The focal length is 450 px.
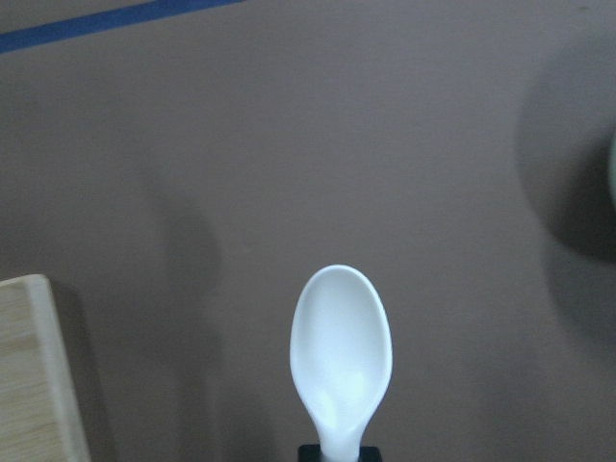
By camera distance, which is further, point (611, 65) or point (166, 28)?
point (611, 65)

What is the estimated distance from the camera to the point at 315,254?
0.24 meters

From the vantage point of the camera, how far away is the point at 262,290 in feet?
0.79

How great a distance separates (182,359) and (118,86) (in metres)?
0.15

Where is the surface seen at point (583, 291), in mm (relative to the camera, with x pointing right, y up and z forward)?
(161, -34, 262)

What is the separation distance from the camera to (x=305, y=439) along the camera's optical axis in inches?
9.53

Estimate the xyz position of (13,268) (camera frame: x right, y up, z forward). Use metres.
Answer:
(-0.150, -0.018, 0.227)

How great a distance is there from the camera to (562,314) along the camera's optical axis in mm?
260

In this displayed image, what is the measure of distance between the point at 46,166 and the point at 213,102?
92mm

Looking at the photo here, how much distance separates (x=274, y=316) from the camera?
24.2cm

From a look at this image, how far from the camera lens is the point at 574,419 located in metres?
0.26

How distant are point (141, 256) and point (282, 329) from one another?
84 millimetres

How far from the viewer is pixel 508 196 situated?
258mm

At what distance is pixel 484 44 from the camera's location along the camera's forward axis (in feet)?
0.85

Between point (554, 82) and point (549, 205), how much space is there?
73mm

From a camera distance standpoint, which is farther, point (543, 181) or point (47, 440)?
point (543, 181)

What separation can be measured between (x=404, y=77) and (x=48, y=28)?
7.56 inches

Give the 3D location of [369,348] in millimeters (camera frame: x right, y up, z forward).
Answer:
(21, -39, 152)

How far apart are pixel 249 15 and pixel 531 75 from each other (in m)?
0.17

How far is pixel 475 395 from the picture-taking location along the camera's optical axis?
25.3 centimetres

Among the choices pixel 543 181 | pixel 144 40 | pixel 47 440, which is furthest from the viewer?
pixel 543 181

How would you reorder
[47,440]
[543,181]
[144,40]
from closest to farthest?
[47,440] < [144,40] < [543,181]
